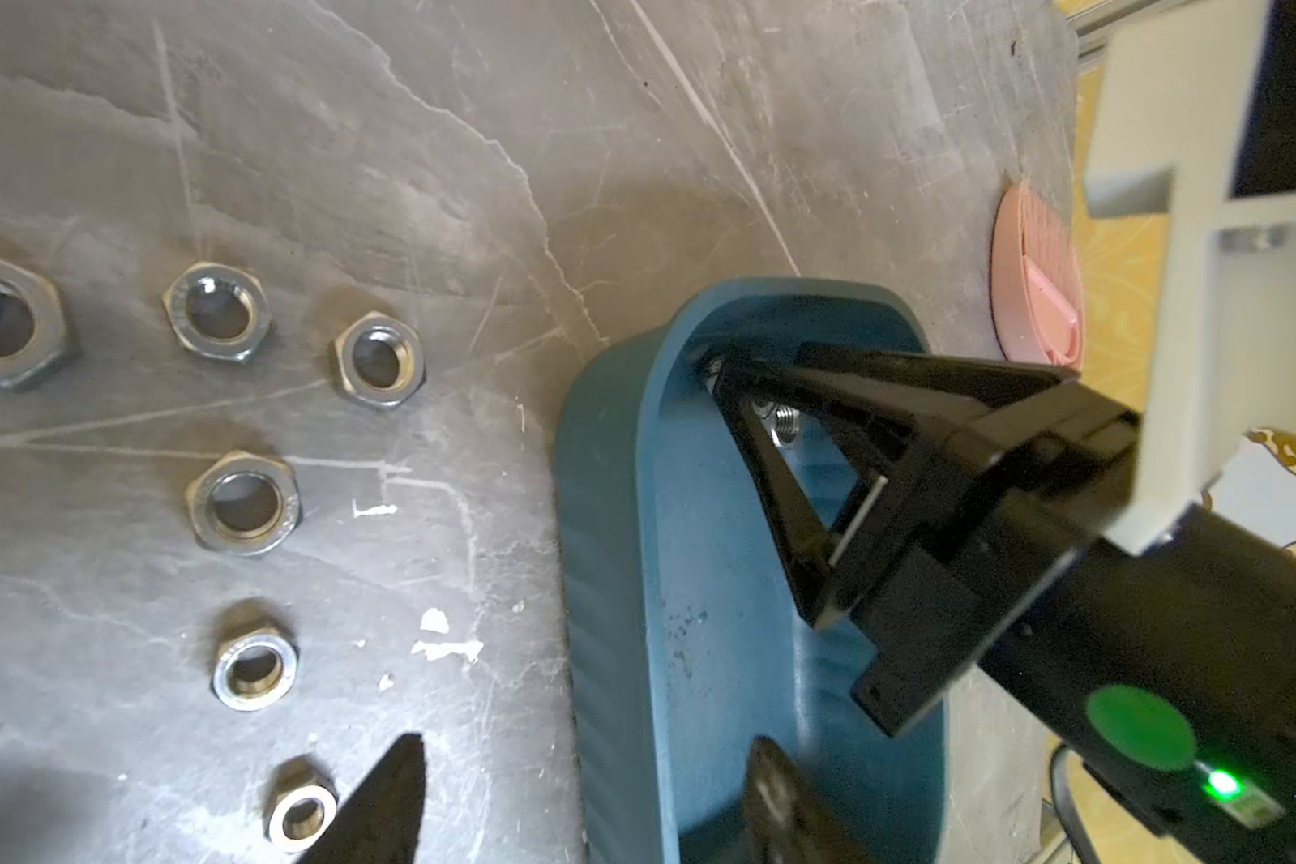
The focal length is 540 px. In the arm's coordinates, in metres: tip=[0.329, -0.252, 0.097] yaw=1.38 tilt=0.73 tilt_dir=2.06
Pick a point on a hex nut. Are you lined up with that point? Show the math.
Hex nut: pixel (256, 657)
Spot straight below the gripper: (409, 623)
Error right in the image: about -0.042 m
Error up in the image: about -0.001 m
Image right, in the arm's axes = (cos(yaw), sin(yaw)) = (cos(1.38), sin(1.38)) = (0.190, 0.982)
Image up, in the arm's axes = (-sin(yaw), cos(yaw)) = (-0.982, 0.190)
Move = error right * image right + error up * image up = -0.042 * (0.190, 0.982) + (-0.001) * (-0.982, 0.190) = (-0.007, -0.041) m
Goal = tip + move = (0.329, -0.252) + (-0.007, -0.041) = (0.322, -0.293) m
Length of the move = sqrt((-0.007)^2 + (-0.041)^2) = 0.042 m
Lined up (within 0.02 m)? 0.042 >= 0.02, so no
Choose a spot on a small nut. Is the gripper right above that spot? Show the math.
Small nut: pixel (380, 357)
Spot straight below the gripper: (409, 623)
Error right in the image: about -0.009 m
Error up in the image: about 0.077 m
Image right, in the arm's axes = (cos(yaw), sin(yaw)) = (cos(1.38), sin(1.38)) = (0.190, 0.982)
Image up, in the arm's axes = (-sin(yaw), cos(yaw)) = (-0.982, 0.190)
Move = error right * image right + error up * image up = -0.009 * (0.190, 0.982) + 0.077 * (-0.982, 0.190) = (-0.077, 0.006) m
Goal = tip + move = (0.329, -0.252) + (-0.077, 0.006) = (0.252, -0.246) m
Length of the move = sqrt((-0.077)^2 + 0.006^2) = 0.077 m
Lined up (within 0.02 m)? 0.077 >= 0.02, so no
